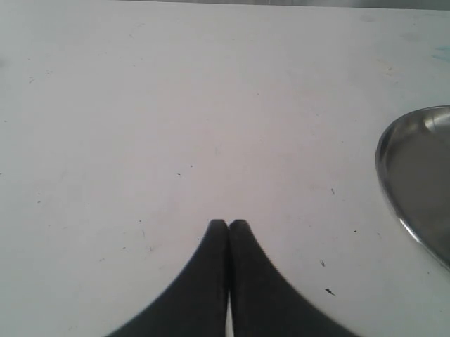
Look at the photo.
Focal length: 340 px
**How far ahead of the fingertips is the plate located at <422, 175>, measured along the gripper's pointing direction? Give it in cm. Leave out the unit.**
20

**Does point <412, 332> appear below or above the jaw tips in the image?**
below

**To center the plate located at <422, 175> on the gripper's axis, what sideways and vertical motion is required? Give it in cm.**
right by 18 and down by 6

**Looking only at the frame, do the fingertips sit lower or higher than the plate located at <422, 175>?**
lower

